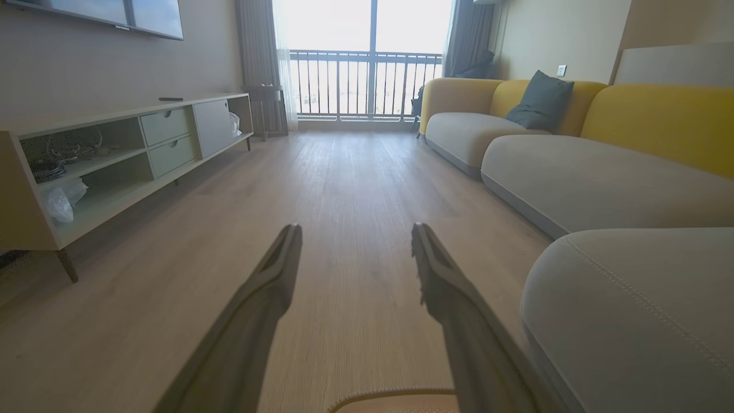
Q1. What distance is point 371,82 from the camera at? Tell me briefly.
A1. About 3.36 m.

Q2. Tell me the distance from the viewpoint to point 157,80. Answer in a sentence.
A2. I'd say 1.64 m.

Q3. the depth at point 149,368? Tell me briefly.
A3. 0.65 m, roughly.

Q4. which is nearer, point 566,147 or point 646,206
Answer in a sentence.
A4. The nearer one is point 646,206.

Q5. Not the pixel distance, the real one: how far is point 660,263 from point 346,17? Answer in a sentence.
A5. My estimate is 3.47 m.

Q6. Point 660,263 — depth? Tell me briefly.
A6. Somewhere near 0.44 m.

